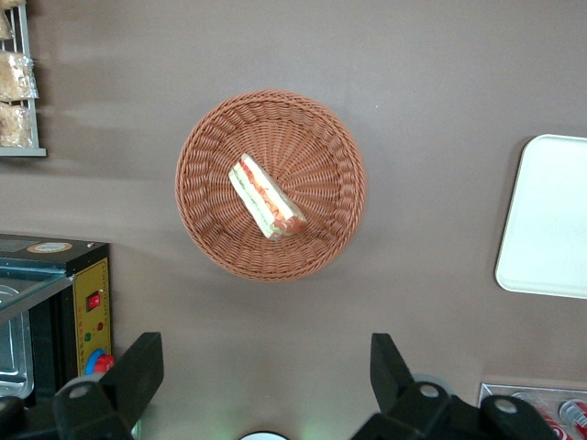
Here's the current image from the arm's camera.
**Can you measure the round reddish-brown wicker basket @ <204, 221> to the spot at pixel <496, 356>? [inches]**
~22.6 inches

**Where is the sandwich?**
In the round basket

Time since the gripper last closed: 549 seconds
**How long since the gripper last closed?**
549 seconds

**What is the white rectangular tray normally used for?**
Holding or carrying items

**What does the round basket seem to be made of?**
It seems to be made of woven wicker.

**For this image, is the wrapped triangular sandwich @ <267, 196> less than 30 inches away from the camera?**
Yes

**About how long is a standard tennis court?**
A standard tennis court is about 23.8 metres long.

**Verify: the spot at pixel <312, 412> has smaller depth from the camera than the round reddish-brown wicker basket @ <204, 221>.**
No

